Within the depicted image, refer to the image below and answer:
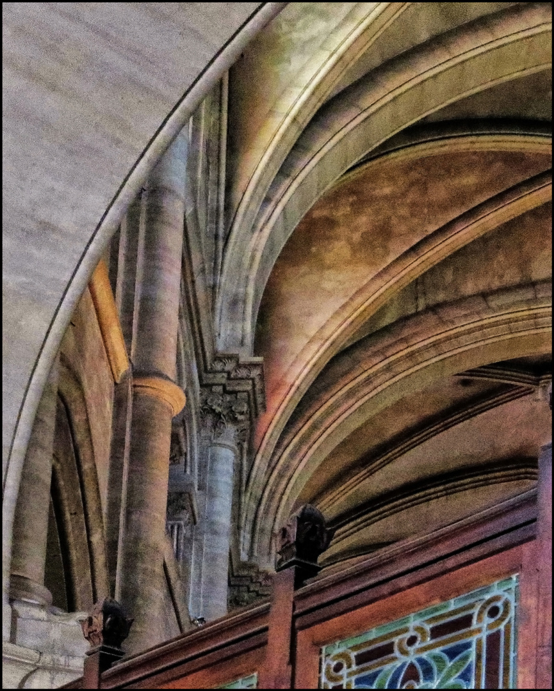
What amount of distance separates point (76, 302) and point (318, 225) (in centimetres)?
1071

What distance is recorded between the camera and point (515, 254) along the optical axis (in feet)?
57.9

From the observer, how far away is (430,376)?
1788 cm

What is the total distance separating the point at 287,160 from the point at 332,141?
403mm

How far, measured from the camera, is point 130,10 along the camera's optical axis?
5902 mm

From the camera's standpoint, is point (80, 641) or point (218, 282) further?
point (218, 282)

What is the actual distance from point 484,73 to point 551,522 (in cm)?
995

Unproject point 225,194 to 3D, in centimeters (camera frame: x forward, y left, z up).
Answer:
(1301, 41, 122)

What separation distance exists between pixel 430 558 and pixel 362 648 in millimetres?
340

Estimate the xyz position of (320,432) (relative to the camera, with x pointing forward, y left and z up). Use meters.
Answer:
(17.47, -0.47, -0.94)

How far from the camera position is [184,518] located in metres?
12.5

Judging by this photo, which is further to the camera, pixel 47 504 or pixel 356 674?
pixel 47 504

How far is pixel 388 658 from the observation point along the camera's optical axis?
4371mm

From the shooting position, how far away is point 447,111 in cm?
1516

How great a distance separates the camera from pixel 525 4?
13242 millimetres

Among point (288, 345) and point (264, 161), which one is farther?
point (288, 345)

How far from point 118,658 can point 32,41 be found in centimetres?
223

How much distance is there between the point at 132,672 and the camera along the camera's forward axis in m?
5.06

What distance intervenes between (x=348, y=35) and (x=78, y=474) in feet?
14.0

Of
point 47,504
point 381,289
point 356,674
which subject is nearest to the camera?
point 356,674

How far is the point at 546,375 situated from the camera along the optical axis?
20125 millimetres

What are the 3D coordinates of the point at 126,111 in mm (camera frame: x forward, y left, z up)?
(6035, 562, 874)

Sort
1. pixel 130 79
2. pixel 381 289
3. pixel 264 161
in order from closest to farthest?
pixel 130 79, pixel 264 161, pixel 381 289
